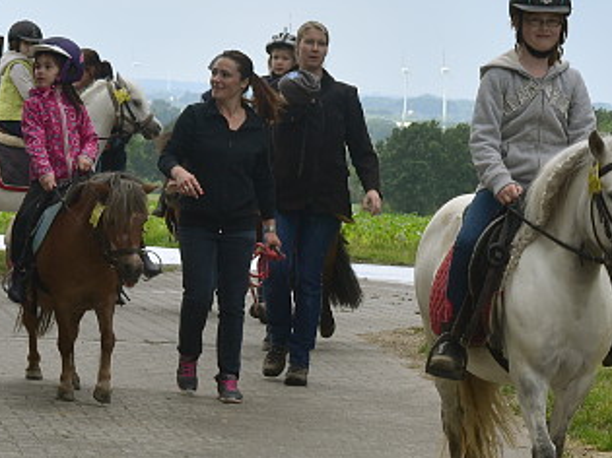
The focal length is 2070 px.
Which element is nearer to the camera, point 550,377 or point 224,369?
point 550,377

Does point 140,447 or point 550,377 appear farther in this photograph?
point 140,447

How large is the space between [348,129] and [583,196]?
6283 mm

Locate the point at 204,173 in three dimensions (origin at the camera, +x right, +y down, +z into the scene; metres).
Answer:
(-0.65, -0.36, 13.46)

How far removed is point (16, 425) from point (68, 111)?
281cm

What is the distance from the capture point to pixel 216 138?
44.2 ft

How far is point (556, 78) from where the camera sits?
9.46 m

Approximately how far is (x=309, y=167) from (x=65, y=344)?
2.57 m

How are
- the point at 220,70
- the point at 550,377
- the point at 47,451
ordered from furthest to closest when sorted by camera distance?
the point at 220,70, the point at 47,451, the point at 550,377

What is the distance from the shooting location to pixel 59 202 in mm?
13365

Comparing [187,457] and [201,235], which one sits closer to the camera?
[187,457]

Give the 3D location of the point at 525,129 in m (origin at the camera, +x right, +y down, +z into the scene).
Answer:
(1.00, -0.46, 9.42)

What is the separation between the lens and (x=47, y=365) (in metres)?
14.7

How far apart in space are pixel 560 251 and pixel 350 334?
391 inches

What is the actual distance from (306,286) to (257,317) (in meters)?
4.48

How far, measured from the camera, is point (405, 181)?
6842 centimetres

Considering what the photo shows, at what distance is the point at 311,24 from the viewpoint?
586 inches

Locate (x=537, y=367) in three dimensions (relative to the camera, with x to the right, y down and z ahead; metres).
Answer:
(1.01, 0.61, 9.00)

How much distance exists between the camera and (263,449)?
11522 millimetres

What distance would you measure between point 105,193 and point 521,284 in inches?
181

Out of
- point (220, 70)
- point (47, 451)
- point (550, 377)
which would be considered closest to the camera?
point (550, 377)

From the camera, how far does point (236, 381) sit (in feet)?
44.5

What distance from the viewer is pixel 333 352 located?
675 inches
